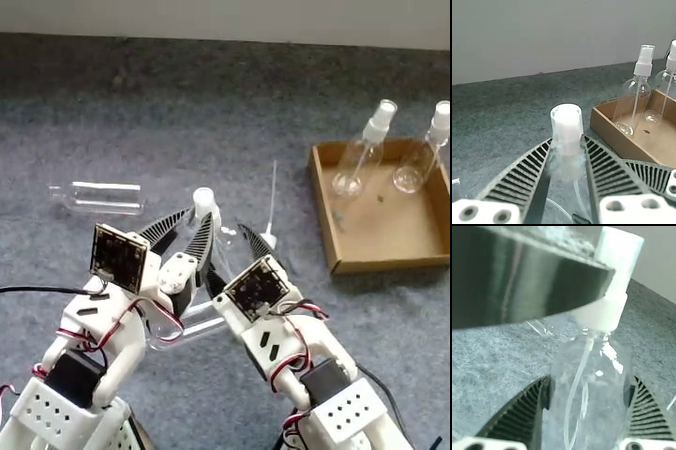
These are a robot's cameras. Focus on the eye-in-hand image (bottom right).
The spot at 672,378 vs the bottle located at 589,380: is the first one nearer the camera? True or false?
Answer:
false
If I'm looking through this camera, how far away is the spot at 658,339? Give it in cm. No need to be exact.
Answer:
approximately 32 cm
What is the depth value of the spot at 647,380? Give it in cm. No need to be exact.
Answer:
approximately 25 cm
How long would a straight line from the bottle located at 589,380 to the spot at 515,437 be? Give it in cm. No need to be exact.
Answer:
approximately 4 cm
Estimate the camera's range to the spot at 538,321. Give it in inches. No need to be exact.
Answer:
approximately 11 in
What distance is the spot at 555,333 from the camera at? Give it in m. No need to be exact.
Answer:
approximately 0.28 m
